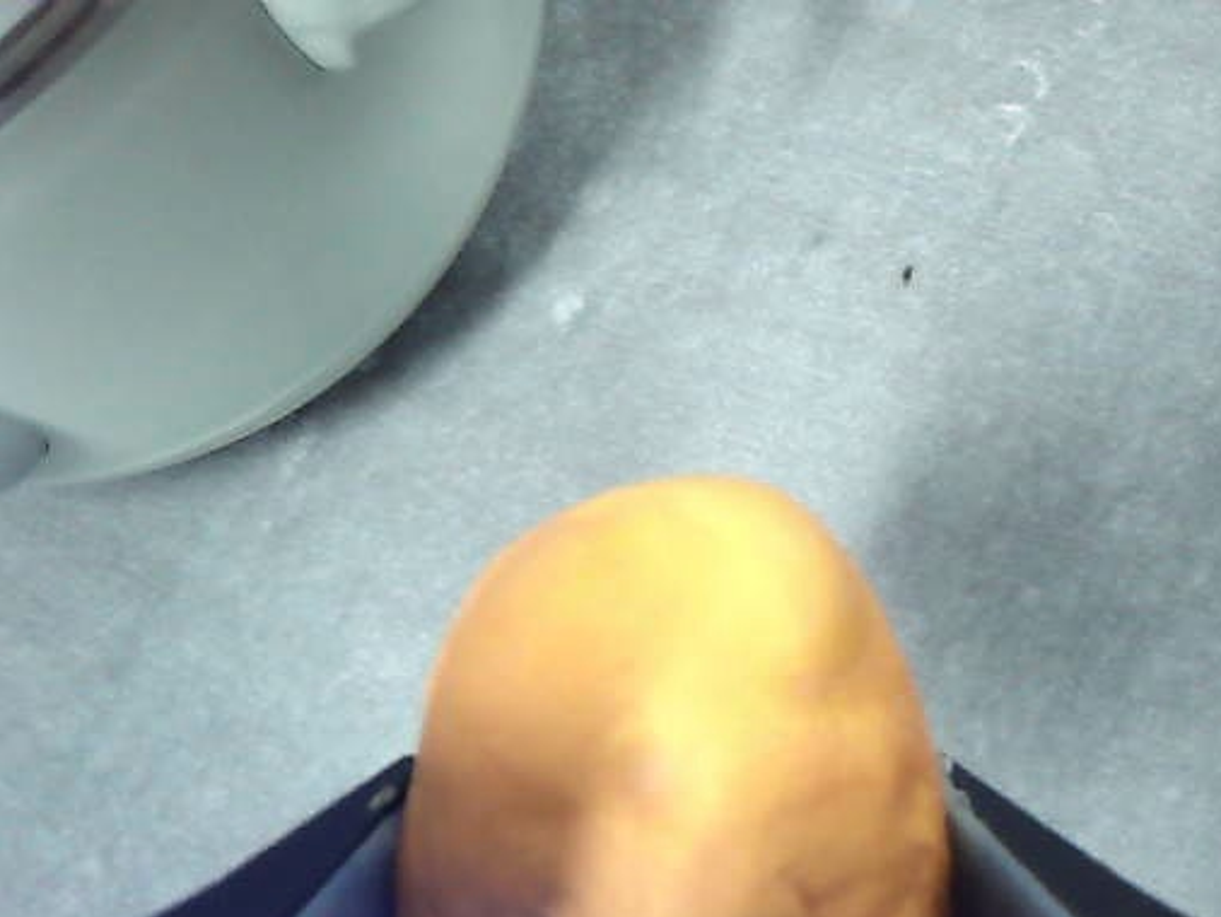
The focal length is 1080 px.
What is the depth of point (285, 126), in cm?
19.3
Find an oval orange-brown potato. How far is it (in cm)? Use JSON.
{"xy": [667, 797], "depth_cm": 8.9}
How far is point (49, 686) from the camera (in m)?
0.291
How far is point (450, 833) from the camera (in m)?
0.100
